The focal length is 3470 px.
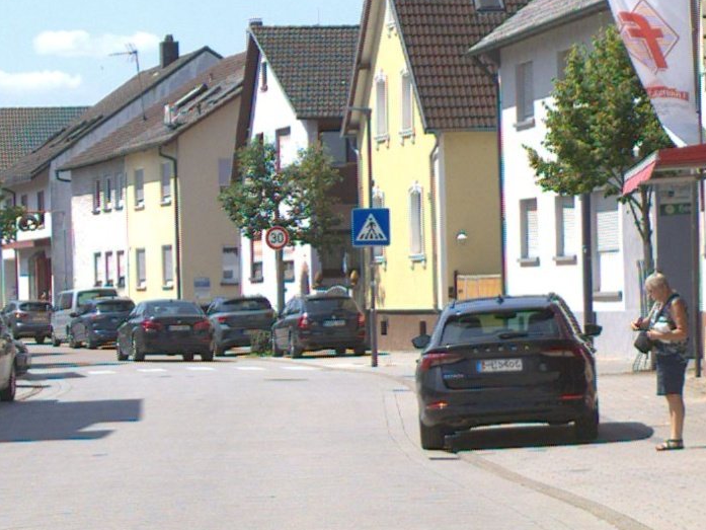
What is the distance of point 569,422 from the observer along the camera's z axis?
33715 mm

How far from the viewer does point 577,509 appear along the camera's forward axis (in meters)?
25.1

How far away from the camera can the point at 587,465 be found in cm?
3056

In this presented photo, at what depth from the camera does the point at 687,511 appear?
942 inches
